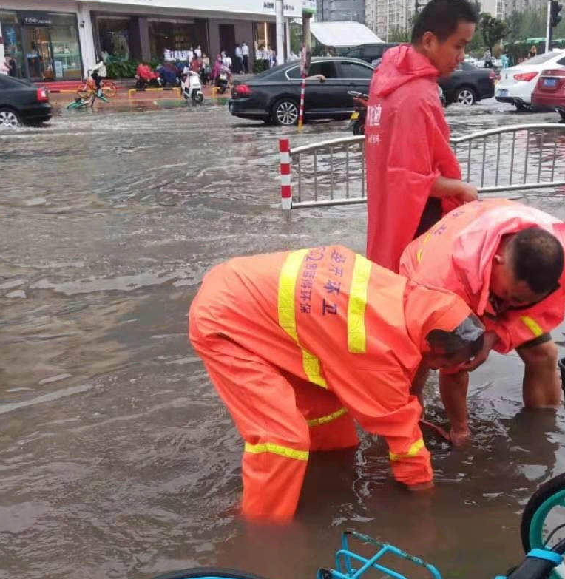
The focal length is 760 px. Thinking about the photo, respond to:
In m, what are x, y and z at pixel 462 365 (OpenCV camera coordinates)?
(0.62, 0.26, 2.60)

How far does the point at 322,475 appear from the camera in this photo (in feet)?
10.2

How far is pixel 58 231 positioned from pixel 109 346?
3.30 meters

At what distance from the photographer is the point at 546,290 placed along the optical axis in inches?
98.1

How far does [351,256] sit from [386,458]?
108 centimetres

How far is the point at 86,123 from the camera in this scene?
62.1 ft

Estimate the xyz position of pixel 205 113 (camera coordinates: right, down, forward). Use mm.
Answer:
(-2107, -4858, 20862)

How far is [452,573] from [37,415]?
86.0 inches

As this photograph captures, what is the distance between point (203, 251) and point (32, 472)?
143 inches

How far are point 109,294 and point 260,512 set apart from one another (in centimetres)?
324

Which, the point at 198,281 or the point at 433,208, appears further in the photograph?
the point at 198,281

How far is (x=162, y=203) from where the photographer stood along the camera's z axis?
8.72 meters

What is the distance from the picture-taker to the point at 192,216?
805 cm

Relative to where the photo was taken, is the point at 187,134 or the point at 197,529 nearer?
the point at 197,529

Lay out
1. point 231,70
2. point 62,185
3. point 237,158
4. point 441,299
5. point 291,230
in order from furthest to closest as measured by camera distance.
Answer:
1. point 231,70
2. point 237,158
3. point 62,185
4. point 291,230
5. point 441,299

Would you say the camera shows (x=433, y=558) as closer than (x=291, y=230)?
Yes

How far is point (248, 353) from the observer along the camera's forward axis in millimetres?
2624

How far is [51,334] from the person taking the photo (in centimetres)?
485

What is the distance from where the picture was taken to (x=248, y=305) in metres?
2.62

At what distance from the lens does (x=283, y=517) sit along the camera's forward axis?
2679 millimetres

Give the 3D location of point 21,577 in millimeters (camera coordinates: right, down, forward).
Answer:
(-879, 971, 2611)

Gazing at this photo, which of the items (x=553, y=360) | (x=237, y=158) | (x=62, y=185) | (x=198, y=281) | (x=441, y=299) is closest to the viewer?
(x=441, y=299)

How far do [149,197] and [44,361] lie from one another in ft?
16.2
